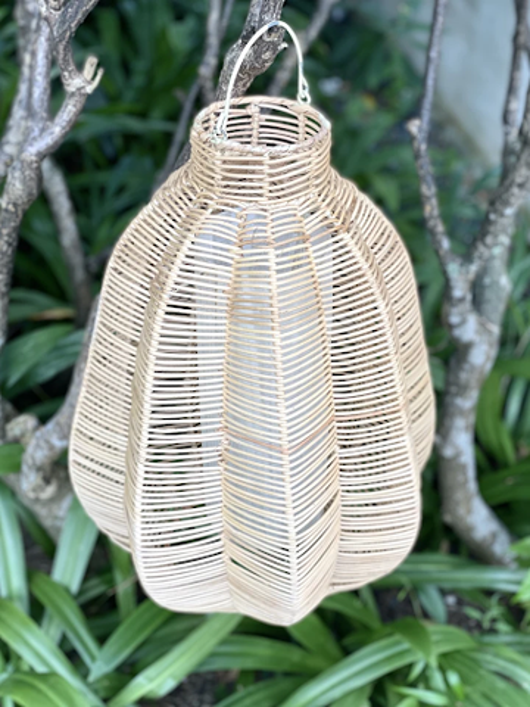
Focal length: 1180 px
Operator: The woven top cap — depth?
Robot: about 92.8 cm
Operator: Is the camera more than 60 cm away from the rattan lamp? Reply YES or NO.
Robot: YES
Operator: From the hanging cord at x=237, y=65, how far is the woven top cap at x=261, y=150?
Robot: about 7.3 cm
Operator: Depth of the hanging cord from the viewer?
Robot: about 93.9 cm
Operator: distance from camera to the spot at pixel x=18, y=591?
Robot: about 141.1 cm
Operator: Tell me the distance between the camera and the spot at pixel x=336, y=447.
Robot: about 103.7 cm
